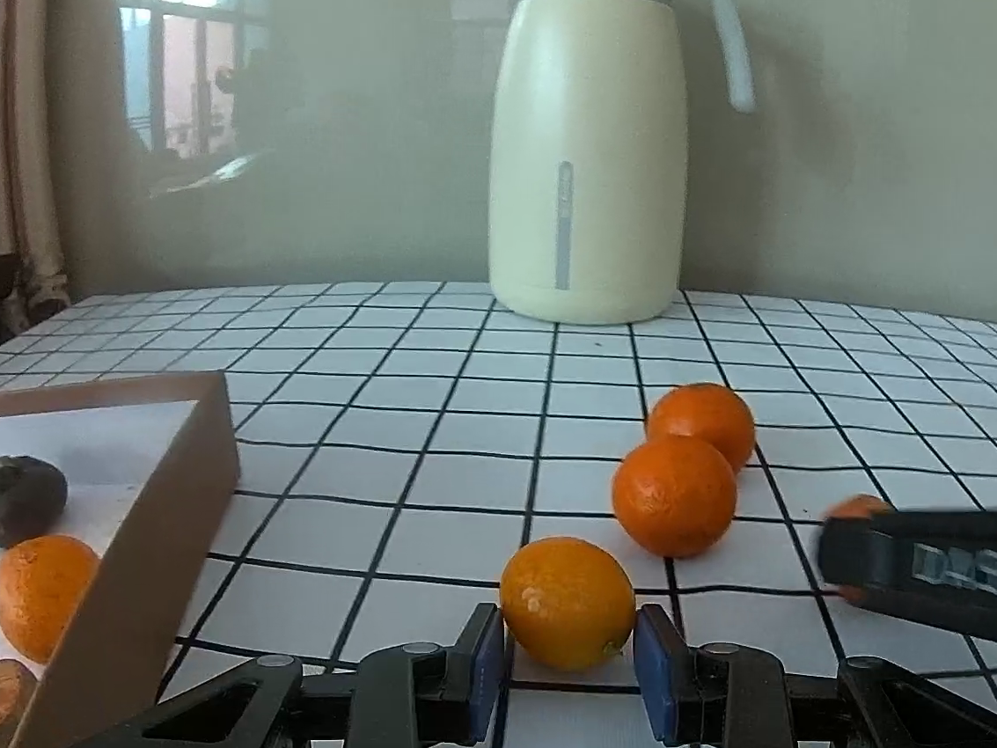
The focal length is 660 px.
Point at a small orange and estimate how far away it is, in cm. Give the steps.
Position in the image: (568, 605)
Opposite edges: (537, 541), (598, 664)
Size in the image = sqrt((598 - 537)**2 + (664 - 541)**2) = 137 px
Physical size ~ 3.2 cm
Depth = focal length * physical size / size in the image = 660 * 3.2 / 137 = 15.4 cm
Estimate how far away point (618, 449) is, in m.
0.28
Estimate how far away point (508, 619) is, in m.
0.15
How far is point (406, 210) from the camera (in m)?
0.52
